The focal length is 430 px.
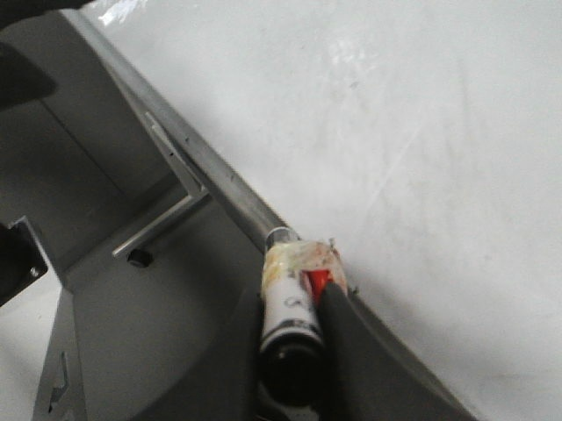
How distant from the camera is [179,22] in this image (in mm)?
364

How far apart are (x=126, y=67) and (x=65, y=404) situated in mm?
357

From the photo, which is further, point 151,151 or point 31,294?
point 151,151

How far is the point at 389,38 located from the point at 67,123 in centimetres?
98.0

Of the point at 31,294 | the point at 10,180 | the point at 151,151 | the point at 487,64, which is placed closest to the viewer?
the point at 487,64

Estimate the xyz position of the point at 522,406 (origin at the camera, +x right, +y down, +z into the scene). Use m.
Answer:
(0.110, 0.095, 0.200)

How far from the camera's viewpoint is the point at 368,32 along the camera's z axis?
0.24 metres

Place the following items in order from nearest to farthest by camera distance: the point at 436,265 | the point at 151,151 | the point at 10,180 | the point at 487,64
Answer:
1. the point at 487,64
2. the point at 436,265
3. the point at 10,180
4. the point at 151,151

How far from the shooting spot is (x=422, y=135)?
0.22 meters

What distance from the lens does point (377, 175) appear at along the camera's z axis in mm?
242

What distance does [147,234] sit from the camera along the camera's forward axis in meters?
1.38

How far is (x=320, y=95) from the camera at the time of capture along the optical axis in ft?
0.87

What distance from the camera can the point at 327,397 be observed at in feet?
0.21

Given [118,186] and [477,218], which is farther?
[118,186]

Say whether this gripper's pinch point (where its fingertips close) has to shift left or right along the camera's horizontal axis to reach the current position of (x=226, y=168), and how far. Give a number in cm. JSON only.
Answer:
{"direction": "left", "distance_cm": 4.6}

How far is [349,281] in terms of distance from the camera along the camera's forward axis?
261mm

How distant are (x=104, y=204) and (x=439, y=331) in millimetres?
1230

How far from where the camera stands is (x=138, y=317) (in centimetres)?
129.6

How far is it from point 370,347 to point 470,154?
0.505ft

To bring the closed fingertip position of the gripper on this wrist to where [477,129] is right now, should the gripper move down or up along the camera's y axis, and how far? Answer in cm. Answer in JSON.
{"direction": "up", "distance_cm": 6.6}

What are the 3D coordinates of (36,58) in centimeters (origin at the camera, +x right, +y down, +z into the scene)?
(-49.5, -28.6, 86.5)

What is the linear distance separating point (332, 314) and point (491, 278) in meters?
0.14

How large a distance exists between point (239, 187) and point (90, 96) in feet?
2.73

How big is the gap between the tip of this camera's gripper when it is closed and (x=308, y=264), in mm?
16

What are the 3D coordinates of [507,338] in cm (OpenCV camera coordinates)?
(10.4, 6.4, 20.1)

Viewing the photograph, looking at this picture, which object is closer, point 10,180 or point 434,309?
point 434,309

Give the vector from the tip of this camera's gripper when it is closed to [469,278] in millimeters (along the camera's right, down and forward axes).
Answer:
(90, 6, 94)
